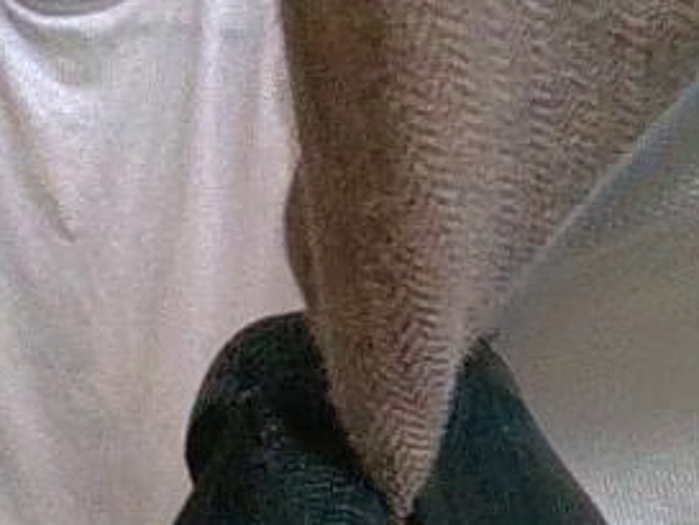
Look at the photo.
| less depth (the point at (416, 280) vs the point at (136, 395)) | the point at (416, 280) |
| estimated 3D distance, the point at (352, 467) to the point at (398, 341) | 0.9 centimetres |
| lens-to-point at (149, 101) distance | 62.7 centimetres |
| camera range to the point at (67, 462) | 75.5 centimetres |
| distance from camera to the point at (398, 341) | 6.4 centimetres |
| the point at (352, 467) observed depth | 6.6 centimetres |
